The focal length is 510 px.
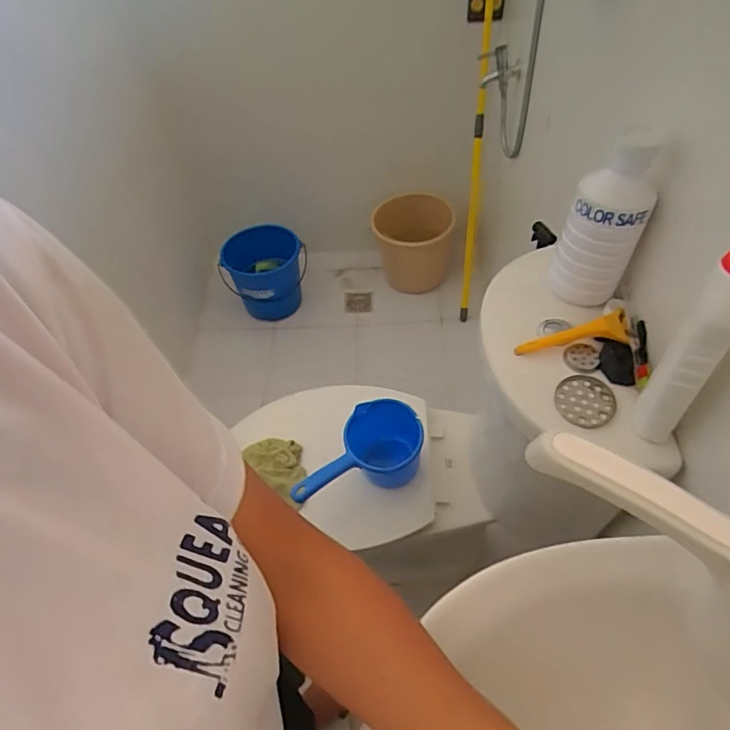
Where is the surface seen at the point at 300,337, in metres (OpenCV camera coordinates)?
(-0.234, -0.098, 1.826)

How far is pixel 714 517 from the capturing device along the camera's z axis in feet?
0.97

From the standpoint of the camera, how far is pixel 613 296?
0.71 meters

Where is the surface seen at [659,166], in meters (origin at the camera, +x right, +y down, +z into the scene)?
(0.342, -0.231, 0.587)

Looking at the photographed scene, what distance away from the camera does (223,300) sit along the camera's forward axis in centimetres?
183.2

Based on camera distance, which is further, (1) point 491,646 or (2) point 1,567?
(1) point 491,646

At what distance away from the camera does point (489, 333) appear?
0.77 metres

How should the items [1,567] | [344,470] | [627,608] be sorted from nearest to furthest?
[1,567] → [627,608] → [344,470]

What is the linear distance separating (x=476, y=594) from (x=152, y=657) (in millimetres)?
284

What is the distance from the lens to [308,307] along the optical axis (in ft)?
6.07

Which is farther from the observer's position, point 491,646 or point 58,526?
point 491,646

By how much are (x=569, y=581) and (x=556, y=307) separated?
0.43 metres

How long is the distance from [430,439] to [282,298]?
0.88 metres

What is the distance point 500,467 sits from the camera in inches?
38.40

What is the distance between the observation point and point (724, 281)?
1.411ft

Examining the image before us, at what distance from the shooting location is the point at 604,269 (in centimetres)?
67.3

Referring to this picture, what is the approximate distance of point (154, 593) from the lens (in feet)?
0.67

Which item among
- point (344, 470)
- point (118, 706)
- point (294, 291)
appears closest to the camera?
point (118, 706)

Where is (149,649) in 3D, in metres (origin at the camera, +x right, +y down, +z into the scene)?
(-0.085, 0.113, 0.200)

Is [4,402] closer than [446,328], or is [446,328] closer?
[4,402]

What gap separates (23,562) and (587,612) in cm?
39.3

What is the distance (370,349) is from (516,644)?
1.43 m

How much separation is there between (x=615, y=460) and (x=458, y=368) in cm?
142.4
